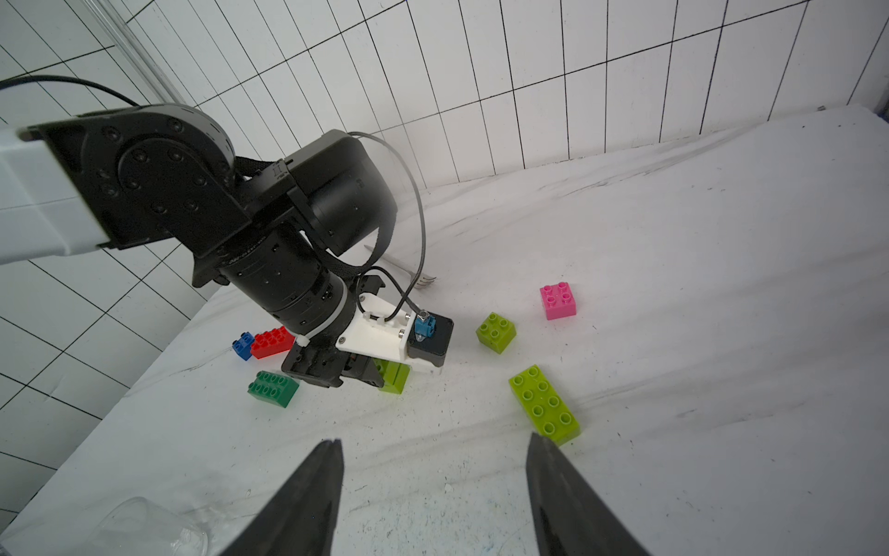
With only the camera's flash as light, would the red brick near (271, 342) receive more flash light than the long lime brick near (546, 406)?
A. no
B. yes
A
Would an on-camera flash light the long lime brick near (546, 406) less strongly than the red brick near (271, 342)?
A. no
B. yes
A
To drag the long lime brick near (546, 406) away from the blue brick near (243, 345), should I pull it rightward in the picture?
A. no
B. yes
B
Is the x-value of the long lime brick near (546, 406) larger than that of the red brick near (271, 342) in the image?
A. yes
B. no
A
